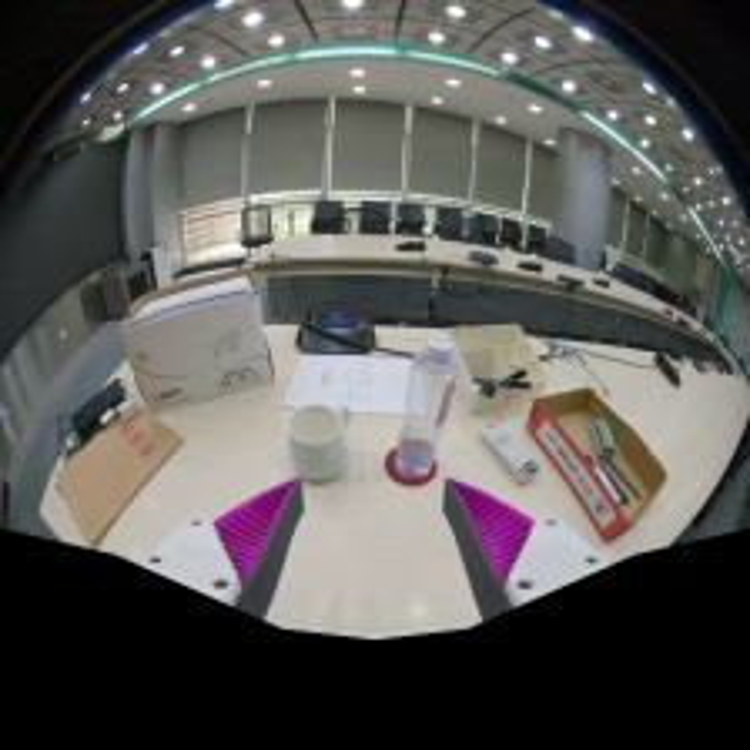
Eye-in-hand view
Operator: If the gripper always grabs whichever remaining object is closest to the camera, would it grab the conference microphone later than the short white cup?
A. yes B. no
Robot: A
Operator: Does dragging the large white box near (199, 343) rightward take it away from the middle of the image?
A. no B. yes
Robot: A
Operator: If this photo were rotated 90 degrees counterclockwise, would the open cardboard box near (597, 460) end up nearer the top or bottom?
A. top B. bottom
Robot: A
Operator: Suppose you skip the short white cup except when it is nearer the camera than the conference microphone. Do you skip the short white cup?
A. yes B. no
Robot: B
